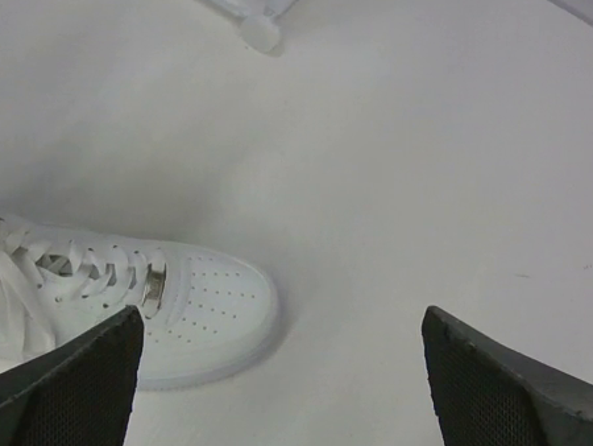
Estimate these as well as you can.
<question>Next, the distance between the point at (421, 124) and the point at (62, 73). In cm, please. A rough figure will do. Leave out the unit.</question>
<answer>32</answer>
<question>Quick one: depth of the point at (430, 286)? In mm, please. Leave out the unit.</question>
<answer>417</answer>
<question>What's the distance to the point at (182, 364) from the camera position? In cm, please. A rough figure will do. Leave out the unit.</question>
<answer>33</answer>
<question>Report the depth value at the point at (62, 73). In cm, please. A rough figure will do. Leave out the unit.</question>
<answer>45</answer>
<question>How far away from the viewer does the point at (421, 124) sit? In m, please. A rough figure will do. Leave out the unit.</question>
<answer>0.48</answer>
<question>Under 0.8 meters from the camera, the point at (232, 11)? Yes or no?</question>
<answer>Yes</answer>
